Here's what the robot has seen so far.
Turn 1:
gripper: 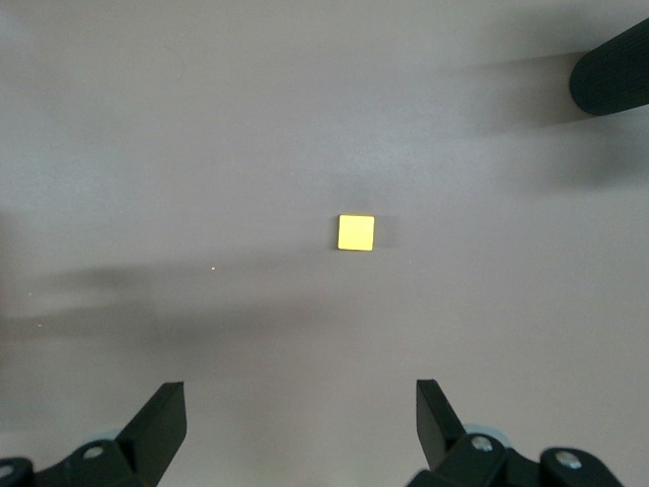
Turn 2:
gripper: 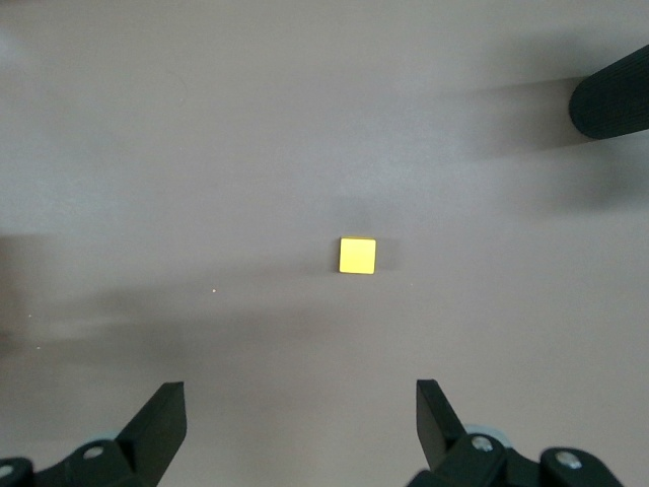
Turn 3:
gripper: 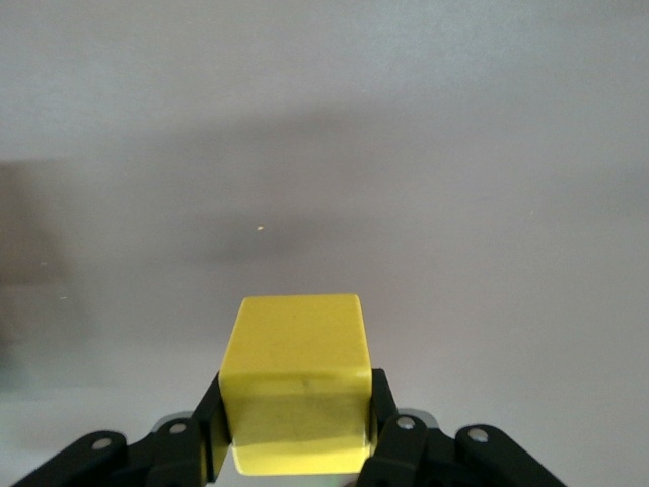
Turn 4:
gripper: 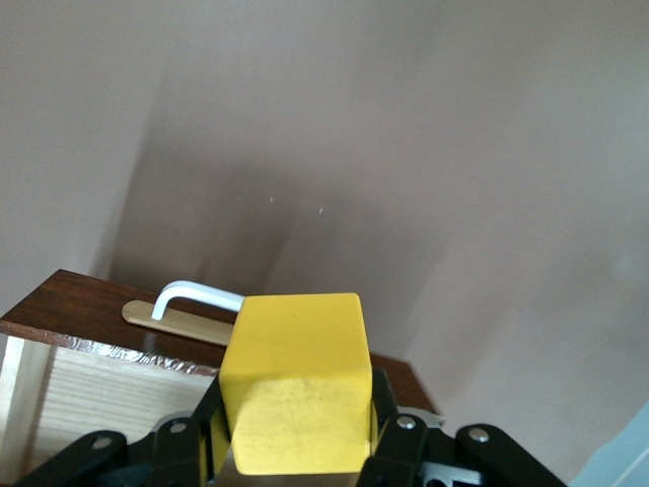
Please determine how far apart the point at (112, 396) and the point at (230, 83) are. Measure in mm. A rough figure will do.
303 mm
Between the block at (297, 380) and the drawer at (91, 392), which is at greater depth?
the drawer
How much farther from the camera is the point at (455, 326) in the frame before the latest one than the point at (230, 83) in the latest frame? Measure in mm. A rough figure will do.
133 mm
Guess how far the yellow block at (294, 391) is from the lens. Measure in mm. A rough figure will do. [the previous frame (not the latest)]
125 mm
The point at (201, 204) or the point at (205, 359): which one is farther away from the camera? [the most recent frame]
the point at (201, 204)
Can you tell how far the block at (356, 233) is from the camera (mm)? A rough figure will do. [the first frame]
565 mm
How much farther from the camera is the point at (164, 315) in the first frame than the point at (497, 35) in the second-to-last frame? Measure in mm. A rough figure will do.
270 mm
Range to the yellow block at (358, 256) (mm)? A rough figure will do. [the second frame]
563 mm
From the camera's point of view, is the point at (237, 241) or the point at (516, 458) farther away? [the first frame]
the point at (237, 241)
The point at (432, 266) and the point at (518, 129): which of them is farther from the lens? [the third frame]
the point at (432, 266)
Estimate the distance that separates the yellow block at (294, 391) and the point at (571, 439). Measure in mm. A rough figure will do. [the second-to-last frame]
609 mm
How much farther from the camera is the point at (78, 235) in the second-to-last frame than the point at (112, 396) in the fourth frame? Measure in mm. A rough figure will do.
169 mm
